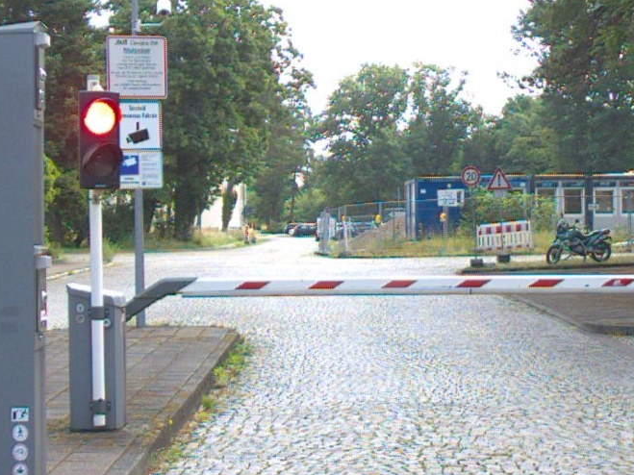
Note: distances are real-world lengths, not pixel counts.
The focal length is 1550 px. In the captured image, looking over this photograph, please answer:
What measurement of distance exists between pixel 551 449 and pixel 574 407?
2598 millimetres

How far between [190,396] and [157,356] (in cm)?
338

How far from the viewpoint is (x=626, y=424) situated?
11343 mm

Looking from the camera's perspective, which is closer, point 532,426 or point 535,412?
point 532,426

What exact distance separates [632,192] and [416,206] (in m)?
11.3

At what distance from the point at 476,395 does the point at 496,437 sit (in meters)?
2.79

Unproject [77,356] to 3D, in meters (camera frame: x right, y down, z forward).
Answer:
(-1.56, 0.73, 10.17)

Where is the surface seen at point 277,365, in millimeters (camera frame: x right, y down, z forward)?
(-410, 1273, 16177)

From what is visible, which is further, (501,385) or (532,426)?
(501,385)

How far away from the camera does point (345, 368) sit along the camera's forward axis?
1608 centimetres

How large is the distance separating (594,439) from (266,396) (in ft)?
12.2

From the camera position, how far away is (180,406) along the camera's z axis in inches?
448

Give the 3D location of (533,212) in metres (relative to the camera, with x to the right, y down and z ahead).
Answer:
(8.04, -0.89, 57.51)

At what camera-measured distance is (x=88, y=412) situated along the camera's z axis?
10192 mm

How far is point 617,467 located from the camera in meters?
9.36

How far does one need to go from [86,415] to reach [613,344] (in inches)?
452

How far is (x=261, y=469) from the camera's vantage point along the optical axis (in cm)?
913

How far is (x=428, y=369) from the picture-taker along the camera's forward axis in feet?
52.7

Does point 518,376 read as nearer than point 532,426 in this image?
No

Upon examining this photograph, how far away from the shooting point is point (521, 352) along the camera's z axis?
18.6 metres

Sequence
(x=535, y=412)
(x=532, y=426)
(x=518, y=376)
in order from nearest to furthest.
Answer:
(x=532, y=426) → (x=535, y=412) → (x=518, y=376)

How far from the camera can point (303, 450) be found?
9981mm

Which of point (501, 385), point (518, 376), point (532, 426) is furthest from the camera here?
point (518, 376)
